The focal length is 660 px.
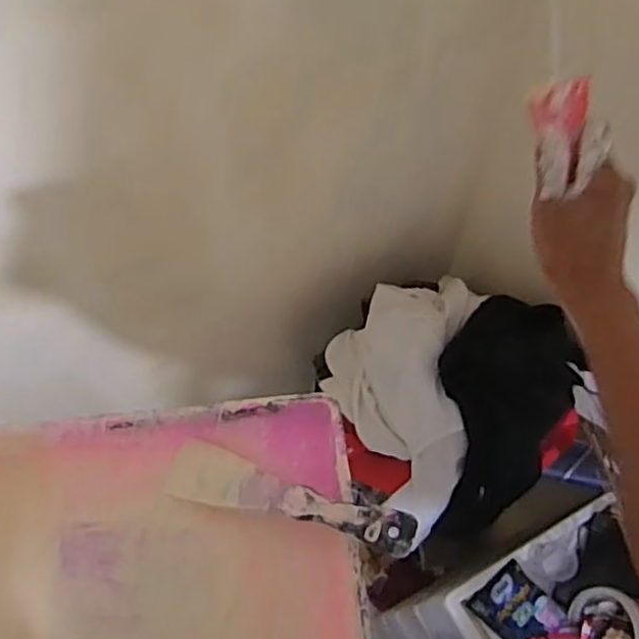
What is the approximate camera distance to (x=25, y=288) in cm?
95.2

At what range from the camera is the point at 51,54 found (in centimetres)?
66.1

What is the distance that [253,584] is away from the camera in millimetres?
487

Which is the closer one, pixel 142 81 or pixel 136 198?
pixel 142 81

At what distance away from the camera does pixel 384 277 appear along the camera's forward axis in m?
1.29

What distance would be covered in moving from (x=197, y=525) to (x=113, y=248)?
57.8 cm

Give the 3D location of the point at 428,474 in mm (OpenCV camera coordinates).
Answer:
(180, 258, 1098)

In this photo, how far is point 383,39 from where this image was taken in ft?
2.68

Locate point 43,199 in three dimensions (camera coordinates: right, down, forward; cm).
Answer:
(-35.3, -15.3, 83.9)

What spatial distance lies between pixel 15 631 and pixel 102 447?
0.15 meters

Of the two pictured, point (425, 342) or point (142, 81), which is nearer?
point (142, 81)

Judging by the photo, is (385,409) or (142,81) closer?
(142,81)

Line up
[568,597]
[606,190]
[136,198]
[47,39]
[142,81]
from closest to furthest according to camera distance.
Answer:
[606,190], [47,39], [142,81], [136,198], [568,597]

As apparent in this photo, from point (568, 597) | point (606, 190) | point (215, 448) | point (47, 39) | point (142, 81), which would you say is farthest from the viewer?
point (568, 597)

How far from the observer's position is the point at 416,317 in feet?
3.50

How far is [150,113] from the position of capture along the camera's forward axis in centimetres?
77.6

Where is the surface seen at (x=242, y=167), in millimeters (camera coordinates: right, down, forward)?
(-110, -215, 952)

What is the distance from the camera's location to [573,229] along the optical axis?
456 millimetres

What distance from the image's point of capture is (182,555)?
49.9 centimetres

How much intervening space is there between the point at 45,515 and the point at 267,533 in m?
0.18

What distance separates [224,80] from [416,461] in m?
0.66

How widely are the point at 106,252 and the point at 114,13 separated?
1.314ft

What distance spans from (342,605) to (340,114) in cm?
65.7
